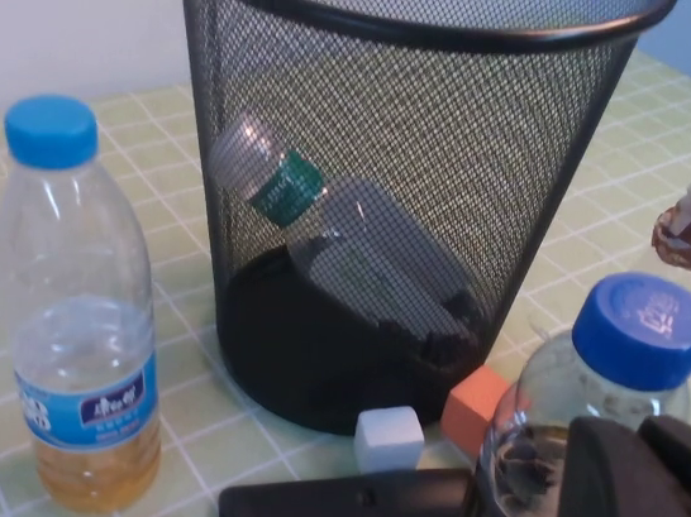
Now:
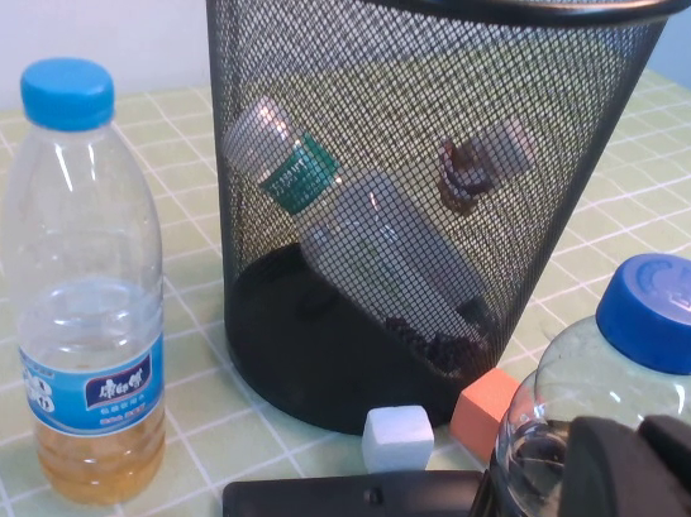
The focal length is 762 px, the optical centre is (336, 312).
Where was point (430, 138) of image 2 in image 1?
[410, 153]
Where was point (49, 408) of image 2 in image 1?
[46, 427]
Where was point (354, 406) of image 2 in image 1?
[347, 406]
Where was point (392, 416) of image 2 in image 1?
[383, 419]
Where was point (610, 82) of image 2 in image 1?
[586, 93]
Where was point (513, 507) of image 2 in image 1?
[497, 512]
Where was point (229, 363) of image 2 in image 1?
[222, 368]
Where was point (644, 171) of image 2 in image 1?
[631, 156]
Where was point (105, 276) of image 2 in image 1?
[95, 300]
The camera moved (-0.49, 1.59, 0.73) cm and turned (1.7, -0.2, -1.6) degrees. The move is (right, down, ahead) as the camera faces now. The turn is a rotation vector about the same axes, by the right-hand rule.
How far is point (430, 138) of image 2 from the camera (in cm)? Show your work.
Match in image 1: (410, 153)
Lens distortion: small
Corrected for the turn = (410, 153) rotated by (-1.7, 0.2, 1.6) degrees = (416, 179)
Disparity in y = 179 - 138 = 41 px
Pixels from centre = 179 - 312 = -133 px
Depth = (focal length × move down - pixels from centre × move ahead) / disparity = (762 × 1.59 - (-133) × 0.73) / 41 = (1211.58 - (-97.09)) / 41 = 1308.67 / 41 = 31.9 cm
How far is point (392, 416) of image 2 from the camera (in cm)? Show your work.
Match in image 1: (383, 419)
Lens distortion: small
Corrected for the turn = (383, 419) rotated by (-1.7, 0.2, 1.6) degrees = (383, 443)
Disparity in y = 443 - 416 = 27 px
Pixels from centre = 443 - 312 = 131 px
Depth = (focal length × move down - pixels from centre × move ahead) / disparity = (762 × 1.59 - 131 × 0.73) / 27 = (1211.58 - 95.63) / 27 = 1115.95 / 27 = 41.3 cm
